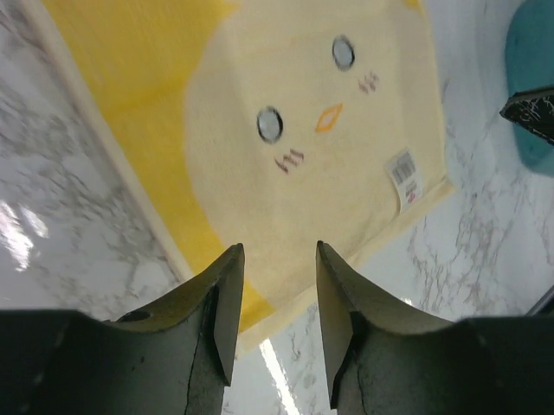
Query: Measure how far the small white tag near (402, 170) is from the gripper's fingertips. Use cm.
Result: 18.2
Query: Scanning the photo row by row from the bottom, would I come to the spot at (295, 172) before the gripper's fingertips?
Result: no
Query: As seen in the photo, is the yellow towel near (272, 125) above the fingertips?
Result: yes
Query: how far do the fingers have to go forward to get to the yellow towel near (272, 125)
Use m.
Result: 0.099
